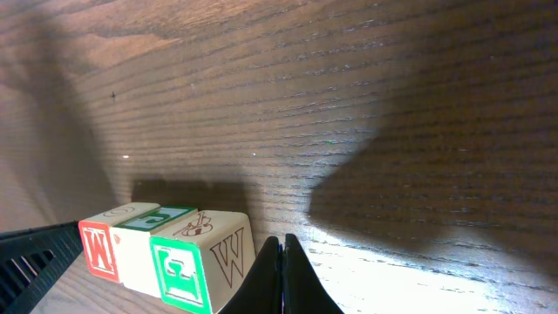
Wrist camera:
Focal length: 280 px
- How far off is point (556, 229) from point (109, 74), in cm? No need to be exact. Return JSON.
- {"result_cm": 20}
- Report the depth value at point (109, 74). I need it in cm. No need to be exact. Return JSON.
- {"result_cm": 16}
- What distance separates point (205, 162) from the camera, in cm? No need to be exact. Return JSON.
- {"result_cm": 13}
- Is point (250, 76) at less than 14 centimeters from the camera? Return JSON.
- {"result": true}
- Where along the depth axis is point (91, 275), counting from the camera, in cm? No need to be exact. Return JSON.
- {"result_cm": 22}
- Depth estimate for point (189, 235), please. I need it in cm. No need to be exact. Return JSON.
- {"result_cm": 11}
